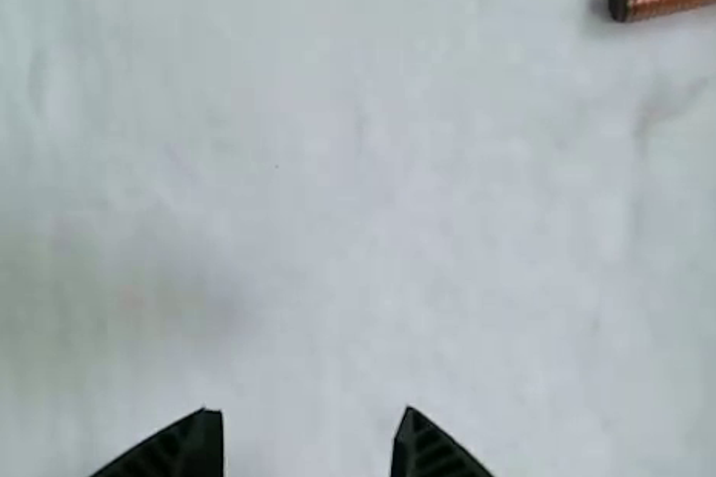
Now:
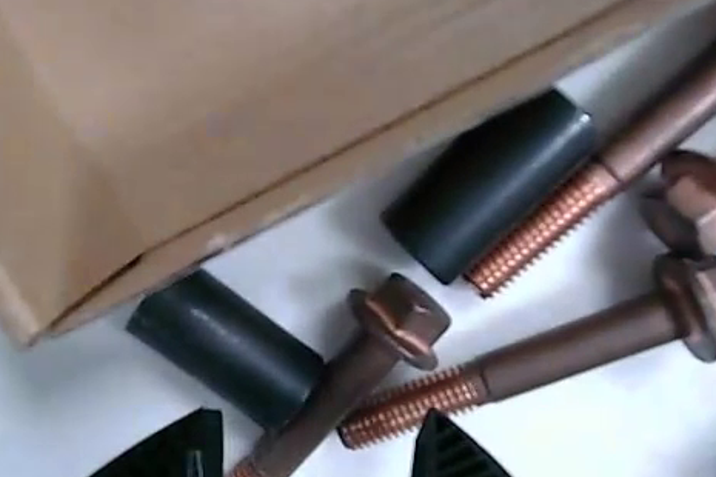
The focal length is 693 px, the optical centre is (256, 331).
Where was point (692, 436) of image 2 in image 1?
out of view
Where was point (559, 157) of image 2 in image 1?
out of view
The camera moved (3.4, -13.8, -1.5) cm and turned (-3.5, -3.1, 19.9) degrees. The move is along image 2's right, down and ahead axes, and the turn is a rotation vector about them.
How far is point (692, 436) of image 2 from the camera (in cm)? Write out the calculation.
In image 1: out of view, so can't triangulate
Depth by eye ~ 15.8 cm
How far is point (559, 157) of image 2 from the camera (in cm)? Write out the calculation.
In image 1: out of view, so can't triangulate
Depth by eye ~ 12.9 cm
